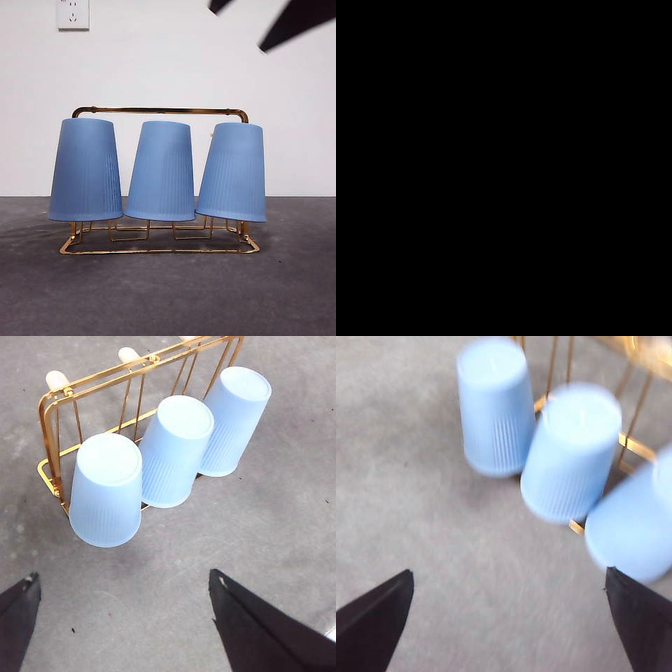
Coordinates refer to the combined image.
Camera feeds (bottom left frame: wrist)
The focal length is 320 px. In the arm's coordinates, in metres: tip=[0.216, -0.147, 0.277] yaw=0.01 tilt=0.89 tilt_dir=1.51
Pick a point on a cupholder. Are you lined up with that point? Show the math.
Cupholder: at (53, 442)
Where the gripper would land if it went straight down: (106, 650)
Error right in the picture ≈ -0.059 m
Error up in the picture ≈ 0.170 m
Picture right, in the arm's axes = (cos(yaw), sin(yaw)) = (cos(0.01), sin(0.01)) = (1.000, 0.010)
Picture up, in the arm's axes = (-sin(yaw), cos(yaw)) = (-0.010, 1.000)
Move = error right · picture right + error up · picture up = -0.059 · (1.000, 0.010) + 0.170 · (-0.010, 1.000) = (-0.061, 0.169) m
Target = tip + move = (0.216, -0.147) + (-0.061, 0.169) = (0.155, 0.022) m
Length of the move = √((-0.061)² + 0.169²) = 0.180 m
Lined up (within 0.02 m)? 0.180 ≥ 0.02, so no
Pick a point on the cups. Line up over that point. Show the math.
Cups: at (105, 497)
Where the gripper would land if it went straight down: (106, 650)
Error right in the picture ≈ -0.009 m
Error up in the picture ≈ 0.096 m
Picture right, in the arm's axes = (cos(yaw), sin(yaw)) = (cos(0.01), sin(0.01)) = (1.000, 0.010)
Picture up, in the arm's axes = (-sin(yaw), cos(yaw)) = (-0.010, 1.000)
Move = error right · picture right + error up · picture up = -0.009 · (1.000, 0.010) + 0.096 · (-0.010, 1.000) = (-0.010, 0.096) m
Target = tip + move = (0.216, -0.147) + (-0.010, 0.096) = (0.206, -0.051) m
Length of the move = √((-0.010)² + 0.096²) = 0.097 m
Lined up before the move (within 0.02 m)? 0.097 ≥ 0.02, so no
